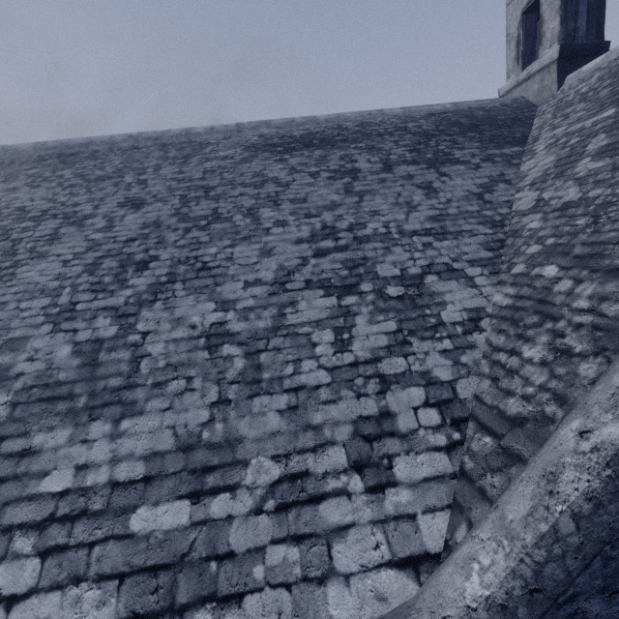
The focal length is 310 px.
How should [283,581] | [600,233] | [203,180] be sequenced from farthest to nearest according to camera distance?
[203,180]
[600,233]
[283,581]

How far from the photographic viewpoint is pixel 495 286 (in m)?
4.39

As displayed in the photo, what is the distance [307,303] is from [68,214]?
16.0 ft

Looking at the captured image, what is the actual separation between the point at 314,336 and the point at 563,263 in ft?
10.1

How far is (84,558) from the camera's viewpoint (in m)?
2.72

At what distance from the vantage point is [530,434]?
8.98 ft

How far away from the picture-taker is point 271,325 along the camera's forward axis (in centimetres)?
408

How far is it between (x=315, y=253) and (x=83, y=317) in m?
3.37

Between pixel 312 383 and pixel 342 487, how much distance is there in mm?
1099

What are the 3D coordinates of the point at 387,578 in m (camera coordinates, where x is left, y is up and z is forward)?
(-0.66, -2.27, 2.61)

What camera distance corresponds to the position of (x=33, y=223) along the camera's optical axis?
18.1 feet

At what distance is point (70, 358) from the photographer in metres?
3.85

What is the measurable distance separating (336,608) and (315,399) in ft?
5.66

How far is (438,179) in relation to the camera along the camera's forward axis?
5910 mm

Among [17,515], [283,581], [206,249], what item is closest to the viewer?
[283,581]

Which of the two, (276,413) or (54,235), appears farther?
(54,235)

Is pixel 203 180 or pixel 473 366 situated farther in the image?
pixel 203 180

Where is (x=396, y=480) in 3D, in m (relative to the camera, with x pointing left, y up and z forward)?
(-0.85, -1.67, 3.04)

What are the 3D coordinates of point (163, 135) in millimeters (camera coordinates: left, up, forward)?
(3415, 4073, 7262)

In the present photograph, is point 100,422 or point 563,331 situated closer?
point 563,331

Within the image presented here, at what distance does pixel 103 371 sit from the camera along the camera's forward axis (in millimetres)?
3738

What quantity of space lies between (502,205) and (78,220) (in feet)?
24.7

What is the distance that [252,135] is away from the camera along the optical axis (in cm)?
727
